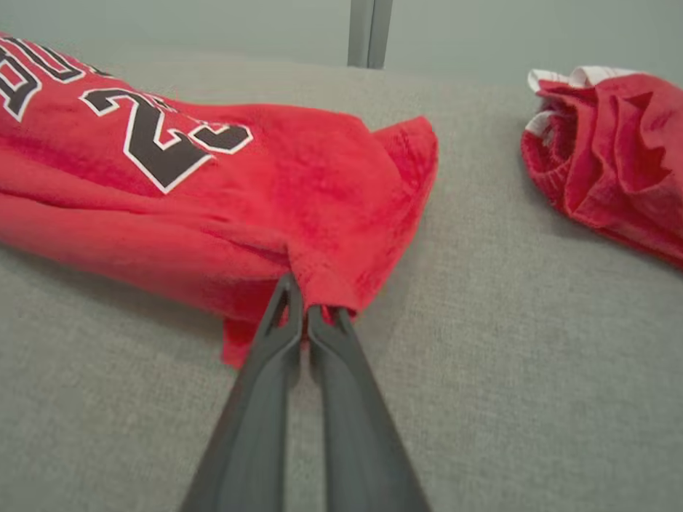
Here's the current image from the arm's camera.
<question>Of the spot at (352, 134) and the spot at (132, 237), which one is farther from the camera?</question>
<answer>spot at (352, 134)</answer>
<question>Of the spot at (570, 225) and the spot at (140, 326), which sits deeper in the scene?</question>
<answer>spot at (570, 225)</answer>
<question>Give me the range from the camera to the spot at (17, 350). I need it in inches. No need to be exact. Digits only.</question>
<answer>6</answer>
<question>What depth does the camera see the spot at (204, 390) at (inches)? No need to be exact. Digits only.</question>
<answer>6</answer>
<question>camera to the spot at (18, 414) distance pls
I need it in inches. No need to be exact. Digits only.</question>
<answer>5</answer>
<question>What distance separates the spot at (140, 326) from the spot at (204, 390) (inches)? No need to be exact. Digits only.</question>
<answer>2</answer>
